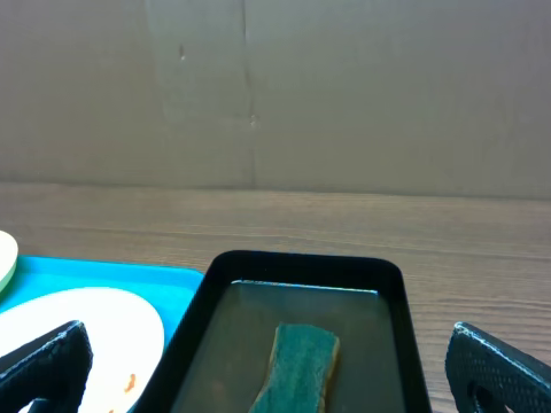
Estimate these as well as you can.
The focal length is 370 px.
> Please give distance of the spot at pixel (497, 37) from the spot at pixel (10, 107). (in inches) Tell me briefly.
They're about 31 inches apart.
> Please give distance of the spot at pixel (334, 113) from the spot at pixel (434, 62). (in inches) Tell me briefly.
They're about 6 inches apart.
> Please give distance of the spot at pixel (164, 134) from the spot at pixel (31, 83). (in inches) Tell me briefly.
They're about 10 inches apart.
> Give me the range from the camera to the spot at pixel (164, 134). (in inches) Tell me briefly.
About 25 inches from the camera.
